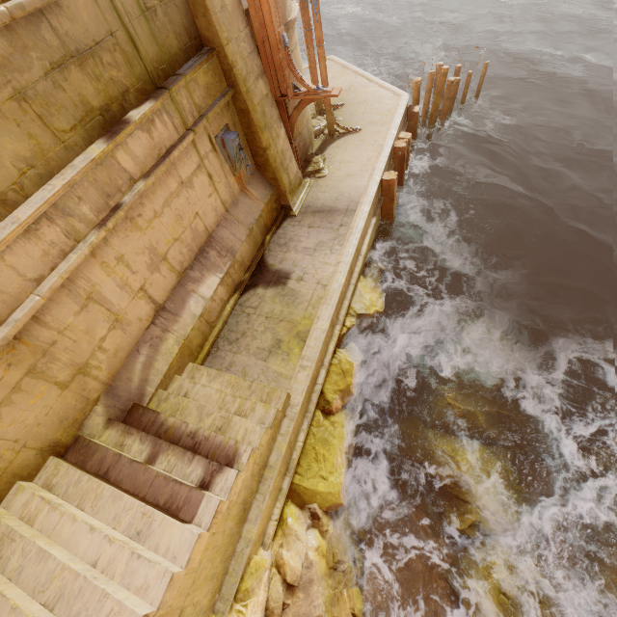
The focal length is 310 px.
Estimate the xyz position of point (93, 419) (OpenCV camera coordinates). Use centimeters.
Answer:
(-343, 178, 492)

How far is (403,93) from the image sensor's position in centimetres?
1126

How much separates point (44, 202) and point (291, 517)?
619 centimetres

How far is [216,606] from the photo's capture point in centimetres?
429

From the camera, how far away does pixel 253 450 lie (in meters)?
4.59

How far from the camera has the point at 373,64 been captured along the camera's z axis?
18938 millimetres

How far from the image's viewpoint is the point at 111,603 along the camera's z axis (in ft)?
9.92

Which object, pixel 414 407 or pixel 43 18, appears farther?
pixel 414 407

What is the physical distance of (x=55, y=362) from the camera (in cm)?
429

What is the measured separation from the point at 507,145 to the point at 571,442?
1137 centimetres

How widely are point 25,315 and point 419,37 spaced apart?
26.1 meters

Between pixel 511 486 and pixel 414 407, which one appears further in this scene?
pixel 414 407

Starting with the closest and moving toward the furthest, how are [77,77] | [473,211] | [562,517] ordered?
[77,77]
[562,517]
[473,211]

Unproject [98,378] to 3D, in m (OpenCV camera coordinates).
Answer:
(-3.36, 1.12, 4.94)

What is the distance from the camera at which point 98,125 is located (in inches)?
175

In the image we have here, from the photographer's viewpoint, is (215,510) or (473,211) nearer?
(215,510)

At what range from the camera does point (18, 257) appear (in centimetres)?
369

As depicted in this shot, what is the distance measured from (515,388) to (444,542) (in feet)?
11.6

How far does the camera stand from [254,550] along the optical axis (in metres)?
4.94

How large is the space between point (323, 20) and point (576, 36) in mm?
18314

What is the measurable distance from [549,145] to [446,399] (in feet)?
38.0

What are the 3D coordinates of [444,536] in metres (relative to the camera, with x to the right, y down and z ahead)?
(2.53, 4.23, 5.72)

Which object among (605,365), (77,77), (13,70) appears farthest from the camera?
(605,365)
